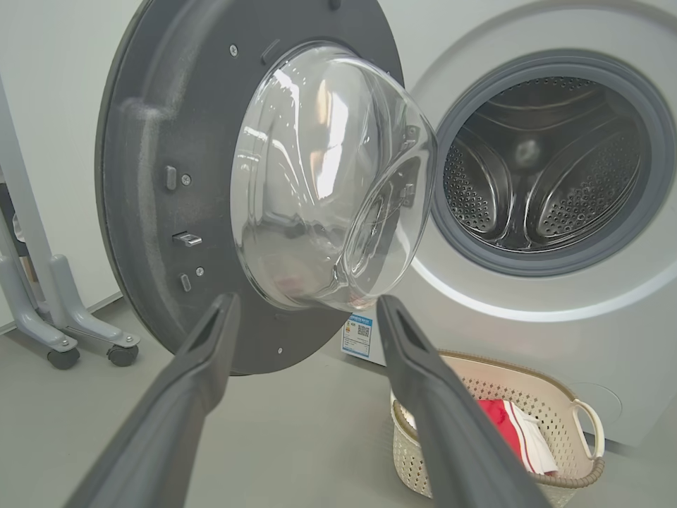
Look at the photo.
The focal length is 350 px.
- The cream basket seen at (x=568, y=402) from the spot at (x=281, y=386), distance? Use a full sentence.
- The vector from the cream basket seen at (x=568, y=402) to the spot at (x=281, y=386) has a length of 47.9 centimetres.
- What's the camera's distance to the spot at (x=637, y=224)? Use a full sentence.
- Along the camera's viewing axis, the spot at (x=637, y=224) is 51.4 centimetres out.
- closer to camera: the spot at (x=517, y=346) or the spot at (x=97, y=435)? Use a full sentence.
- Depth-wise, of the spot at (x=517, y=346) and the spot at (x=97, y=435), the nearer is the spot at (x=97, y=435).
